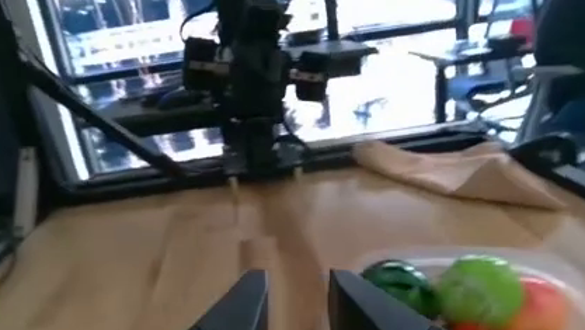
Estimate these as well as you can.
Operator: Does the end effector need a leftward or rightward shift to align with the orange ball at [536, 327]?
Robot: right
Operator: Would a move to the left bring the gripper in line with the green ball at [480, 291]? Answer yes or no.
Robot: No.
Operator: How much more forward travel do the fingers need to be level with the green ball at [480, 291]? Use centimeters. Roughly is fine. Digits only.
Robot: 16
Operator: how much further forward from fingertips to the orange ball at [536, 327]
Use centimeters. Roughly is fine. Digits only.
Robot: 16
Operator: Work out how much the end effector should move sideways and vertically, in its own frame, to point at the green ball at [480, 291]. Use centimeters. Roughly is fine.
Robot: 13 right and 10 down
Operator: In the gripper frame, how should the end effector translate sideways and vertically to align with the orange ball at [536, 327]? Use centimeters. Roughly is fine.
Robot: 18 right and 12 down
